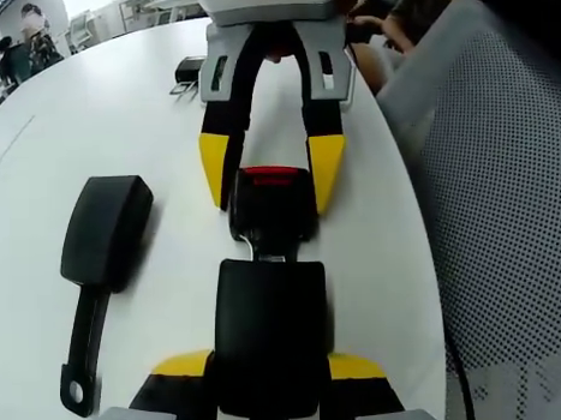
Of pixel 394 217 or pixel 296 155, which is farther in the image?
pixel 296 155

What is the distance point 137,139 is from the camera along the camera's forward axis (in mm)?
203

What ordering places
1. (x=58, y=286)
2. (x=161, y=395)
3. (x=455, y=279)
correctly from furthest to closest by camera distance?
(x=455, y=279) → (x=58, y=286) → (x=161, y=395)

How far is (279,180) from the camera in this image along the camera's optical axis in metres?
0.148

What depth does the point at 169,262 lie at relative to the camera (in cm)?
14.1

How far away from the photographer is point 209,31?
0.466 feet

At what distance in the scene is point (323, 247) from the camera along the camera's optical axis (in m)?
0.154

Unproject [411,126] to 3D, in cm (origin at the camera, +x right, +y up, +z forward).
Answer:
(13.4, 8.7, 22.6)

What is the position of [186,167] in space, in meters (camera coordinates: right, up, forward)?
(-0.071, 0.034, 0.184)

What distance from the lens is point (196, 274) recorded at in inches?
5.45

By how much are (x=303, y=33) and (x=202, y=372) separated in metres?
0.190

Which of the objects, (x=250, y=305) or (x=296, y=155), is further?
(x=296, y=155)

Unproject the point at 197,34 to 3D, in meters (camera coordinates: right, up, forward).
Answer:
(-0.155, 0.353, 0.395)

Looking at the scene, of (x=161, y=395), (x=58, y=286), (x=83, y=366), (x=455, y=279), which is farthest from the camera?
(x=455, y=279)

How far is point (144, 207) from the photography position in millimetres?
150

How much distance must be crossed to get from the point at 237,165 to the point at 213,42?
0.091 m

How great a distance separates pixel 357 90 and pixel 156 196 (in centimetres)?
24.6

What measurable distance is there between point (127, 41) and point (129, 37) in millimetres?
48

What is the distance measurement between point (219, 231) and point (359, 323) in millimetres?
101

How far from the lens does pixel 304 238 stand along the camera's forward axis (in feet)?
0.497

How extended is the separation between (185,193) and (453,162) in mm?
209

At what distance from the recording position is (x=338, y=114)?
0.467ft

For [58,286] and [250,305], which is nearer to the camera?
[250,305]
